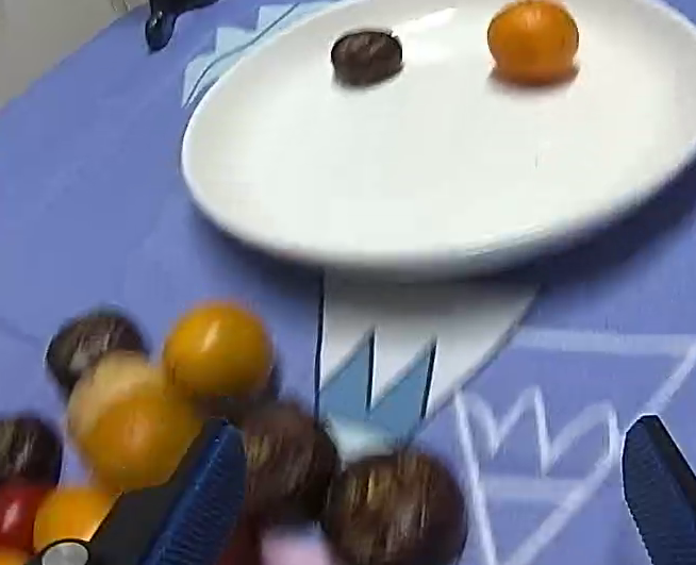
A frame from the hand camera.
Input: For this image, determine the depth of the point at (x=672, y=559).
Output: 3.4 in
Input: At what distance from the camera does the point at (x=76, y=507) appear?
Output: 6.8 in
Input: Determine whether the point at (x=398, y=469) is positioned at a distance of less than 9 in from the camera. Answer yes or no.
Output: Yes
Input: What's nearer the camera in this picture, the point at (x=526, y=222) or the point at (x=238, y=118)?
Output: The point at (x=526, y=222)
